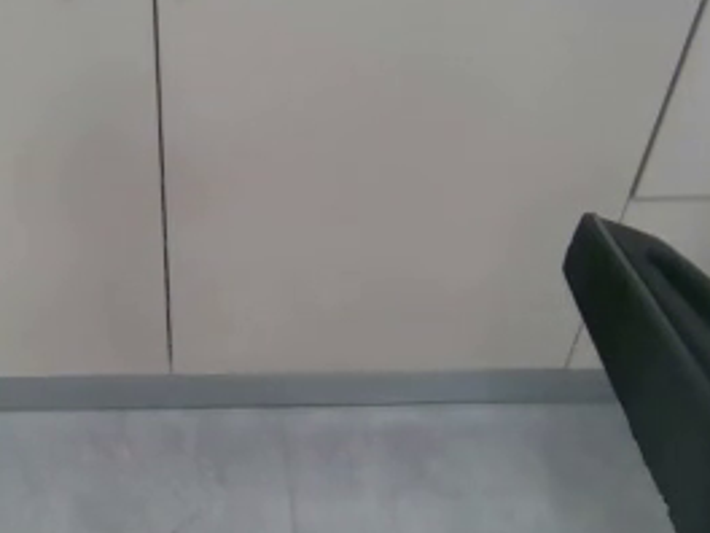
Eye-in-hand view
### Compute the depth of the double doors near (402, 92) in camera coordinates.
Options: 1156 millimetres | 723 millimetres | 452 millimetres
723 millimetres

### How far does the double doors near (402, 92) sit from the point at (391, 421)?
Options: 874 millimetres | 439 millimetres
439 millimetres

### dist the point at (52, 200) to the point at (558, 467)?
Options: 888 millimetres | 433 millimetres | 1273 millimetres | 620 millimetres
620 millimetres

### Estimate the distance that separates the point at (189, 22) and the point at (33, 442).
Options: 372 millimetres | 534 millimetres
534 millimetres

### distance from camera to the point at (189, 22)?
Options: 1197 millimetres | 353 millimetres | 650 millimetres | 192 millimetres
650 millimetres

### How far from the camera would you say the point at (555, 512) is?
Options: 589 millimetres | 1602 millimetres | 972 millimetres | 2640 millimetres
972 millimetres

